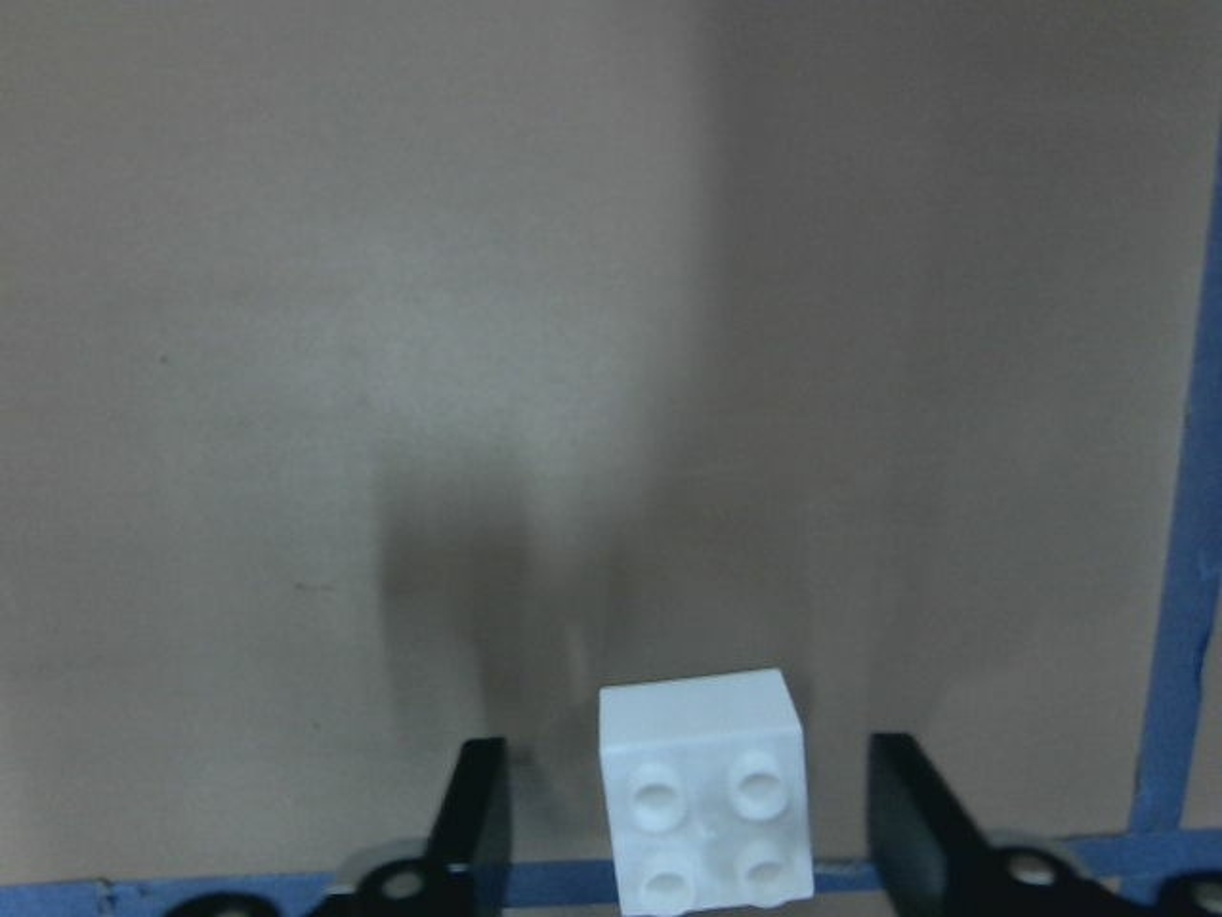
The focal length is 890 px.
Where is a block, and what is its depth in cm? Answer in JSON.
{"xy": [701, 755], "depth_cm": 13.9}
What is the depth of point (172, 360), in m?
0.140
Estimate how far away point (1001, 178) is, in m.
0.134
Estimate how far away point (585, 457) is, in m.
0.145
